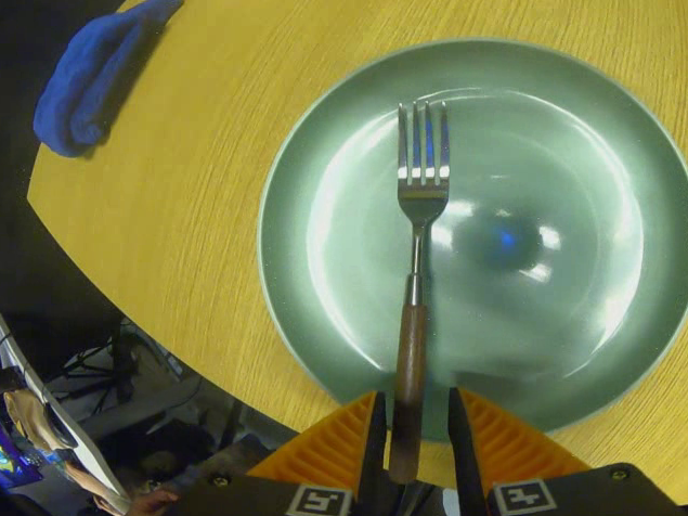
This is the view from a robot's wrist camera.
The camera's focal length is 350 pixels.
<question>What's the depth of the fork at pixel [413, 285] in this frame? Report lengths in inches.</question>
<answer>6.0 in.</answer>
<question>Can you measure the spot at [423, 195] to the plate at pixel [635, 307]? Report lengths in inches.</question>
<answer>4.7 in.</answer>
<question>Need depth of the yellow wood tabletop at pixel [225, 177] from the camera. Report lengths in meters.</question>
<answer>0.211 m.</answer>
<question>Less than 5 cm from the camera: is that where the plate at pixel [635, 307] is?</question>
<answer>No.</answer>
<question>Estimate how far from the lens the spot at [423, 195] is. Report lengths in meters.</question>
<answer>0.157 m.</answer>
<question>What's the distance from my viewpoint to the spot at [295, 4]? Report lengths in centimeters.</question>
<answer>19.8 cm.</answer>
